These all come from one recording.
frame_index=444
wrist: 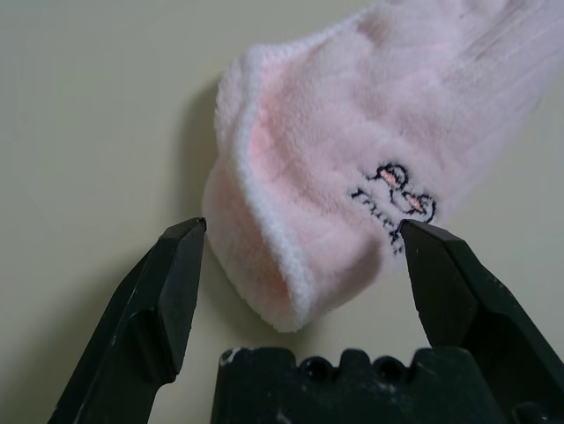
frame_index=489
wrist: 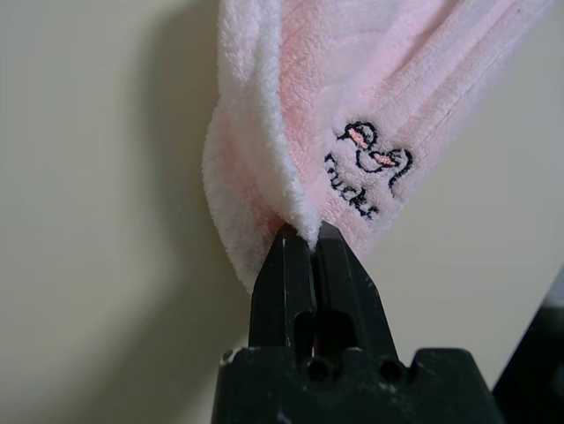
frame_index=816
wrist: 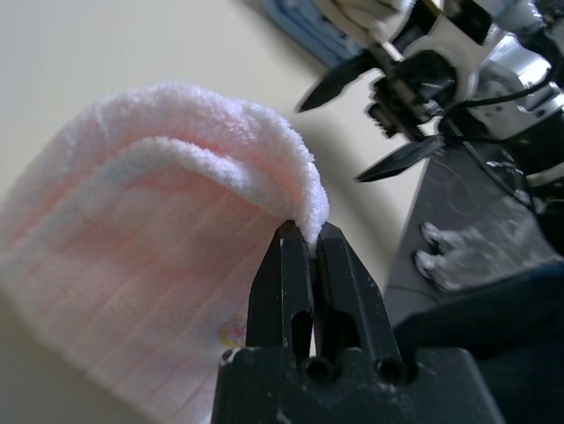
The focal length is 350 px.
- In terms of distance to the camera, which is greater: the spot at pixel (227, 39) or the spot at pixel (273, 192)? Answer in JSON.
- {"estimate": "spot at pixel (227, 39)"}
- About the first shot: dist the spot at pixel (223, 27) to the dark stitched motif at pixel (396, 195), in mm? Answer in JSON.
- {"estimate_mm": 132}
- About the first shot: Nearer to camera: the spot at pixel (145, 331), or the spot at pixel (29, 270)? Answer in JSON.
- {"estimate": "spot at pixel (145, 331)"}
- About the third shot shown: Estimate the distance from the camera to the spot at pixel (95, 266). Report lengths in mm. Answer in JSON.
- {"estimate_mm": 149}
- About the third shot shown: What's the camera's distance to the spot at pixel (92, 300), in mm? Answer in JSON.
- {"estimate_mm": 151}
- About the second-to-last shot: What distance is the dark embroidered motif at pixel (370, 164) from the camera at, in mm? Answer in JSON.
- {"estimate_mm": 143}
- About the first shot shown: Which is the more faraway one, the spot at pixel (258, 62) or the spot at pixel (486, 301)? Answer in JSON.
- {"estimate": "spot at pixel (258, 62)"}
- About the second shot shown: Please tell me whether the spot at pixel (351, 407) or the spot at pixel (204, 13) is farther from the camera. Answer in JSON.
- {"estimate": "spot at pixel (204, 13)"}
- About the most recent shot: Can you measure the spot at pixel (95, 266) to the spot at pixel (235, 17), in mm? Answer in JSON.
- {"estimate_mm": 328}
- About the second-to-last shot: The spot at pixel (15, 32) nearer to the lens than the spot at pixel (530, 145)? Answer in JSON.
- {"estimate": true}
